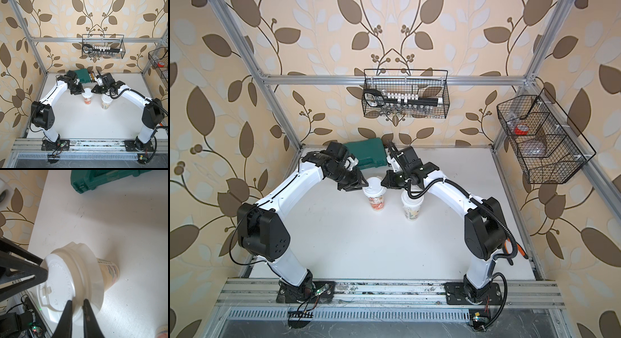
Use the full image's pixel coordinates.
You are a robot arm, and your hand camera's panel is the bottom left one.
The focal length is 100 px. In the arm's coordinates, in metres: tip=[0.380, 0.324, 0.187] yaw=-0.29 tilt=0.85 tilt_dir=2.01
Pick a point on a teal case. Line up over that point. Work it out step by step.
Teal case: at (107, 178)
Spot straight below the gripper: (78, 305)
Gap right in the image ≈ -0.012 m (as if seen from straight overhead; perspective puts the point's pixel right of the landing spot)
Gap up in the image ≈ 0.252 m
Image right, in the arm's axes = (cos(yaw), sin(yaw)) = (cos(-0.29), sin(-0.29)) = (0.958, -0.286)
Image up, in the arm's axes = (-sin(yaw), cos(yaw)) = (0.286, 0.958)
Move = gap right × image right + gap up × image up = -0.012 × (0.958, -0.286) + 0.252 × (0.286, 0.958) = (0.061, 0.245) m
New position = tip + move = (0.380, 0.324) + (0.061, 0.245) = (0.441, 0.569) m
Length of the move = √(0.061² + 0.245²) = 0.252 m
Already lined up (within 0.02 m)? 0.252 ≥ 0.02, so no
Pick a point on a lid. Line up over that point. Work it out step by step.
Lid: at (59, 280)
Spot straight below the gripper: (78, 305)
Gap right in the image ≈ -0.025 m
Gap up in the image ≈ 0.021 m
Image right, in the arm's axes = (cos(yaw), sin(yaw)) = (cos(-0.29), sin(-0.29)) = (0.958, -0.286)
Image up, in the arm's axes = (-sin(yaw), cos(yaw)) = (0.286, 0.958)
Move = gap right × image right + gap up × image up = -0.025 × (0.958, -0.286) + 0.021 × (0.286, 0.958) = (-0.018, 0.027) m
New position = tip + move = (0.380, 0.324) + (-0.018, 0.027) = (0.362, 0.351) m
Length of the move = √((-0.018)² + 0.027²) = 0.032 m
Already lined up (within 0.02 m)? 0.032 ≥ 0.02, so no
